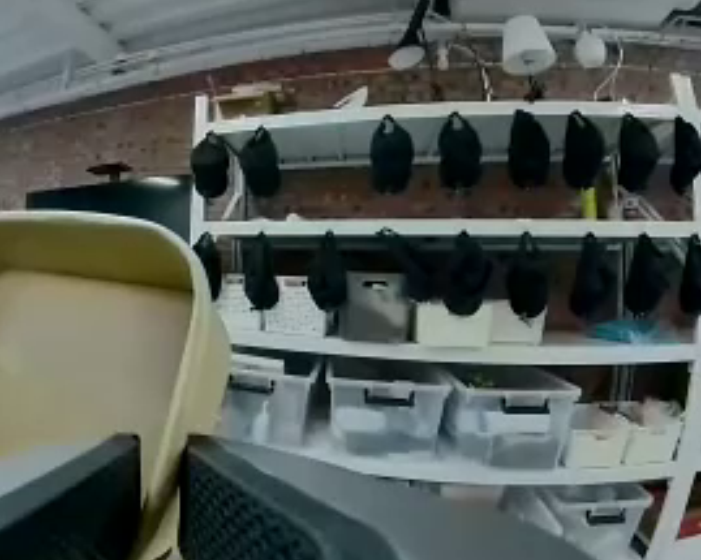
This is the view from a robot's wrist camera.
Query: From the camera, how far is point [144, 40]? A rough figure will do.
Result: 7 feet
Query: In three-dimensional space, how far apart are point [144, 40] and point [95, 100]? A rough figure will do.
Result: 2 feet
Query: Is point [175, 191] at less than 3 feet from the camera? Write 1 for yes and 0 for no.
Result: 0
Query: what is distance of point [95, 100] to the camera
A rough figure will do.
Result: 7 feet
